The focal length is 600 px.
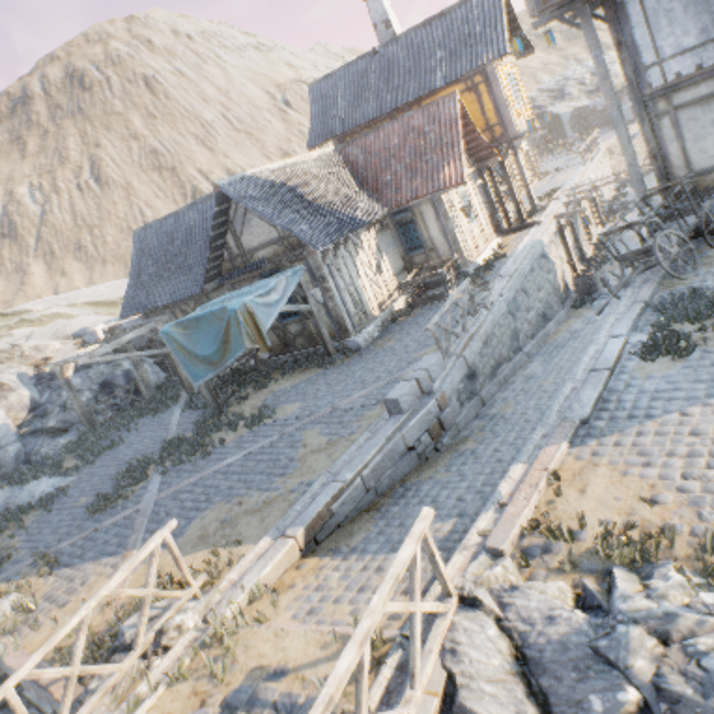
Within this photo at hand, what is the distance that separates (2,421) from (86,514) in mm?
10431

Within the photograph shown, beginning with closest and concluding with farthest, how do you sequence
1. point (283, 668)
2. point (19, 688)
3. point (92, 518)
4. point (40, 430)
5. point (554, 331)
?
point (283, 668) < point (19, 688) < point (92, 518) < point (554, 331) < point (40, 430)

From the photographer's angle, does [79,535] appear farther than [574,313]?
No

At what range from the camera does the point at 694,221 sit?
14065 millimetres

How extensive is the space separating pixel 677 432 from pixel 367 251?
13.6 meters

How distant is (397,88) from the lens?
25.4m

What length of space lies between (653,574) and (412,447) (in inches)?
252

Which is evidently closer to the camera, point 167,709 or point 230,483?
point 167,709

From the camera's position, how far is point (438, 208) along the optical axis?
69.0ft

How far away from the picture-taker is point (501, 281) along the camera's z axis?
18935mm

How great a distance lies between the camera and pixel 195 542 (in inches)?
445

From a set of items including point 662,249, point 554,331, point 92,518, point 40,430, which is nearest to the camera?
point 662,249

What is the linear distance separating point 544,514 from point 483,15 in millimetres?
22481

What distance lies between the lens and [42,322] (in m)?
36.1

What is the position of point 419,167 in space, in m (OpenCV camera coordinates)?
(2.26, -6.96, 21.15)

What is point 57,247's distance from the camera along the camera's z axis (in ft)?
244

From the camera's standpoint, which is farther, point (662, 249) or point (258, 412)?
point (258, 412)

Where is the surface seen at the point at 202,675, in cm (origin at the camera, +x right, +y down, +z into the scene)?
(-190, 385, 776)

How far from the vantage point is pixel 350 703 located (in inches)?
255

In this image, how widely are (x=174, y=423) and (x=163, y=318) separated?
4.45 meters

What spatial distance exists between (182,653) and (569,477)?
571cm

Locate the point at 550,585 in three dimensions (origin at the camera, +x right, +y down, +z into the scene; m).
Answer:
(2.09, 2.44, 6.83)

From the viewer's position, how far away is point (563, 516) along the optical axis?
7.89 m
